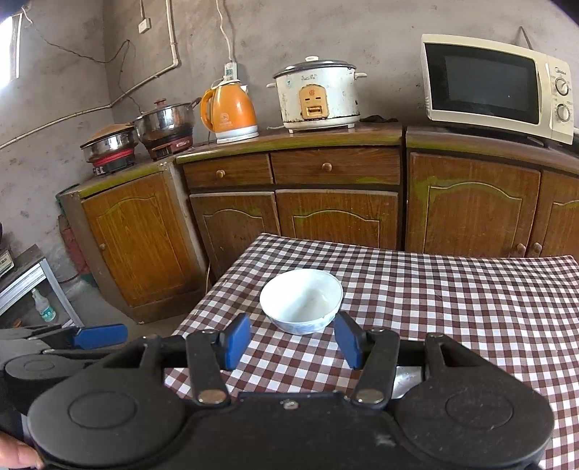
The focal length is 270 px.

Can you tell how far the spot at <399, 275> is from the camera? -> Approximately 51.4cm.
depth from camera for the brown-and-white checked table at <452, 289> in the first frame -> Maybe 44.7cm.
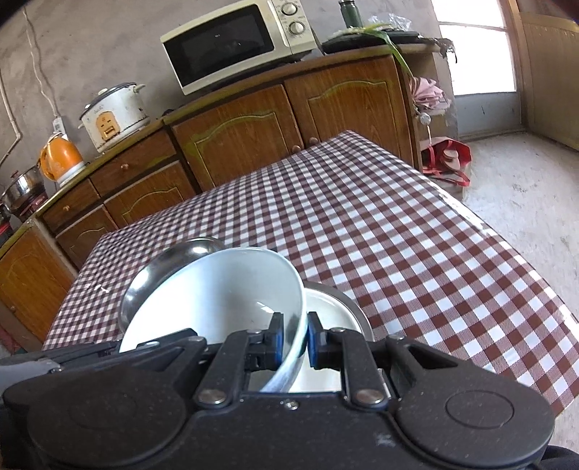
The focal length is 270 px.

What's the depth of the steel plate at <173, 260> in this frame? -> Estimated at 45.9cm.
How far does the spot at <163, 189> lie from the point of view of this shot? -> 85.4cm or so.
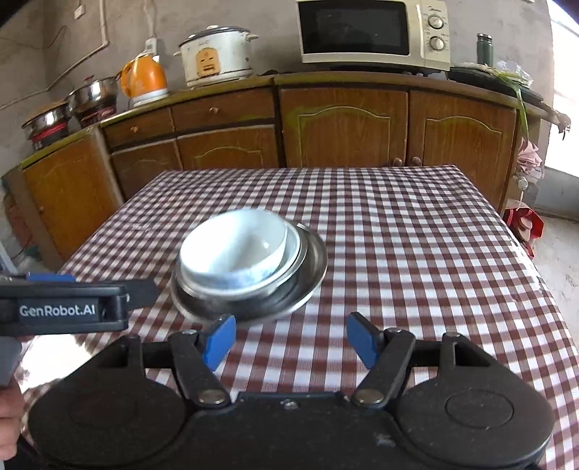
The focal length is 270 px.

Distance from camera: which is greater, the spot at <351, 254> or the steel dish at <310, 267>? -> The spot at <351, 254> is deeper.
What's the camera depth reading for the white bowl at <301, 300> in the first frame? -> The camera is 46.6cm from the white bowl at <301, 300> in the first frame.
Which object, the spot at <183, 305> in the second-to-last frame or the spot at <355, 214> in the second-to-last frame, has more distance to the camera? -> The more distant is the spot at <355, 214> in the second-to-last frame.
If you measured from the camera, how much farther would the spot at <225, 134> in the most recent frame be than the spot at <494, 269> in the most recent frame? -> by 48.4cm
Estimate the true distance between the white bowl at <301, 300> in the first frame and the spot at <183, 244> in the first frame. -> ~74.3cm
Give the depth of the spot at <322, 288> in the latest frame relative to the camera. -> The spot at <322, 288> in the latest frame sits about 34.7cm away.
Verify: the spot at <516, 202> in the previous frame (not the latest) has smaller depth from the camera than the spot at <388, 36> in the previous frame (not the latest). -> No
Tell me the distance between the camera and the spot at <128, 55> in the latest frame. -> 102.7cm.
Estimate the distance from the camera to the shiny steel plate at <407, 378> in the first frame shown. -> 26.9cm from the camera.
